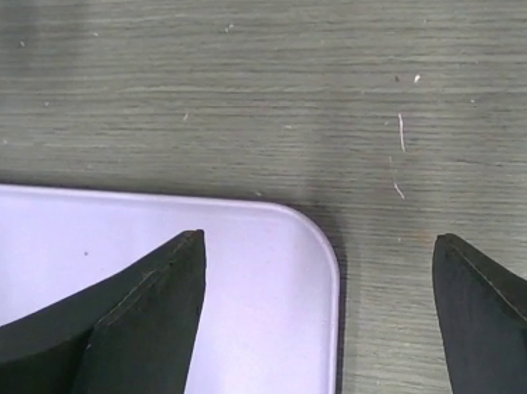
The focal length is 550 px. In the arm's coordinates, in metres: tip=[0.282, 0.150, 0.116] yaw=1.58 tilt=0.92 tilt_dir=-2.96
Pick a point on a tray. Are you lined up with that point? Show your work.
Tray: at (23, 246)
Going straight down, the gripper lands at: (371, 224)
Offset right in the image ~ -0.185 m
Offset up in the image ~ -0.014 m
Image right, in the arm's axes = (cos(yaw), sin(yaw)) = (cos(1.58), sin(1.58)) = (-0.009, 1.000)
Image up, in the arm's axes = (-sin(yaw), cos(yaw)) = (-1.000, -0.009)
Move = offset right * image right + offset up * image up = -0.185 * (-0.009, 1.000) + (-0.014) * (-1.000, -0.009) = (0.016, -0.185) m
New position = tip + move = (0.282, 0.150) + (0.016, -0.185) = (0.298, -0.035) m
Length of the move = sqrt(0.016**2 + (-0.185)**2) = 0.186 m
Lined up (within 0.02 m)? 0.186 >= 0.02, so no
